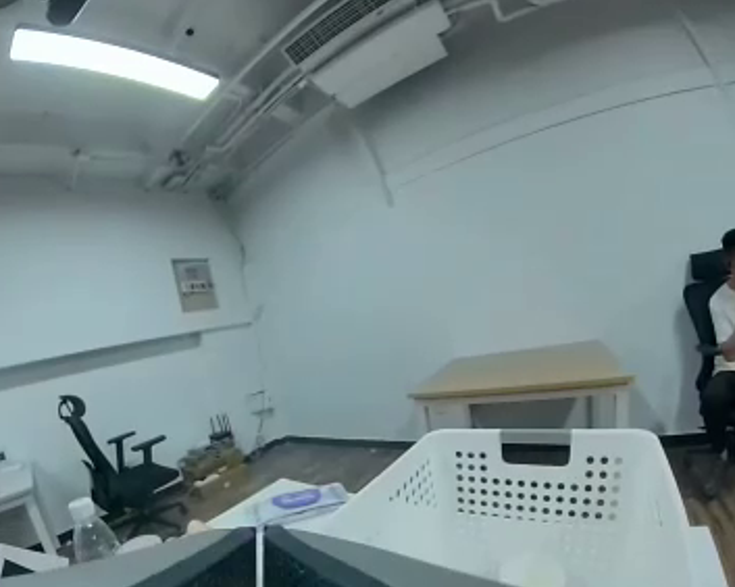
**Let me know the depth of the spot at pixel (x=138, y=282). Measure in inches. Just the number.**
91.1

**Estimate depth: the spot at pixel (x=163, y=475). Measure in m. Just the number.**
1.561

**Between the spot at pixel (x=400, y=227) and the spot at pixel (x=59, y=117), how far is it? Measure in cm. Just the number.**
280.2

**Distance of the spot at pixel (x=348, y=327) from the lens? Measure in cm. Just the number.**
286.9

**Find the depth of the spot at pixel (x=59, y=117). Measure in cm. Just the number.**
161.2

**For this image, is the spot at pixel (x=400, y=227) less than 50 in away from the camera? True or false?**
false

